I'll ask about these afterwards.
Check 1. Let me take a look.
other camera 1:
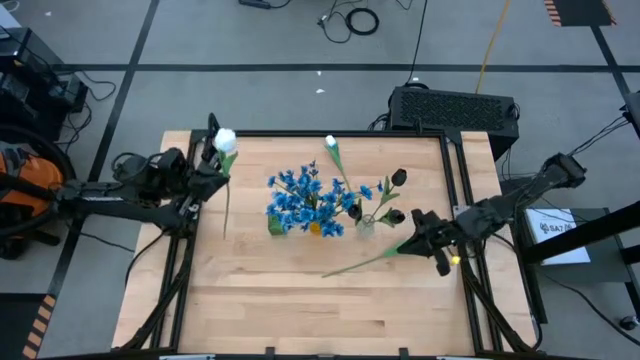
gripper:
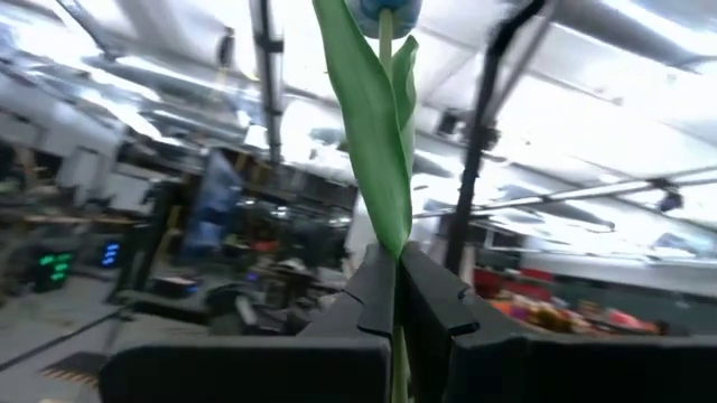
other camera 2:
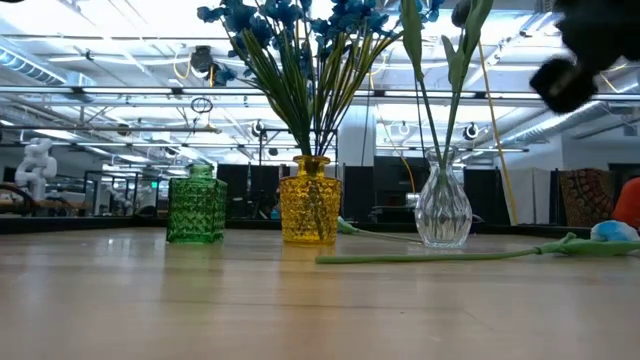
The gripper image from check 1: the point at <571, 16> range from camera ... 6.4 ft
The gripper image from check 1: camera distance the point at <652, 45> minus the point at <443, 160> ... -9.2 ft
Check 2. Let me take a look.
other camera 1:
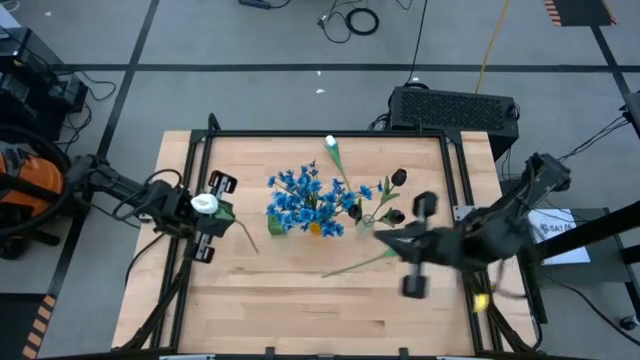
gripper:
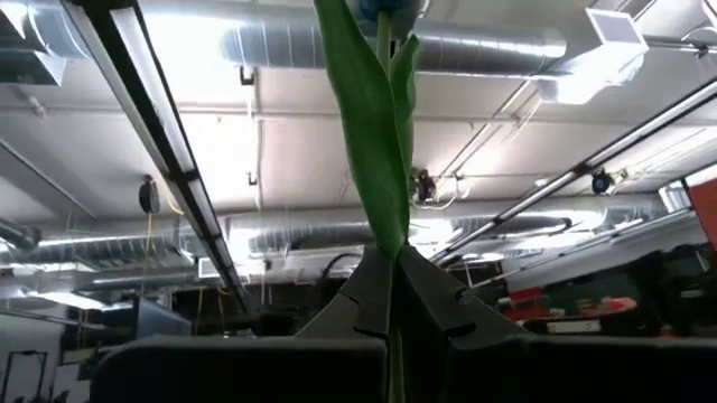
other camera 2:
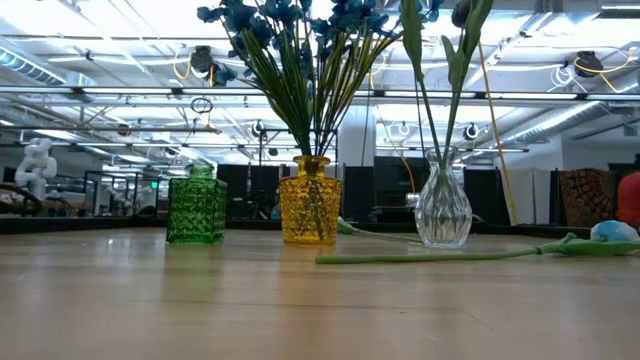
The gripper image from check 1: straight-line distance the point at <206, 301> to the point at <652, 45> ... 8.5 ft
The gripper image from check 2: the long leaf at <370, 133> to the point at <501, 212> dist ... 15.2 ft
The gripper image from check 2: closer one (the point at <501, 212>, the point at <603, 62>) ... the point at <603, 62>
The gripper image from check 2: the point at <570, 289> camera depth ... 16.7 ft
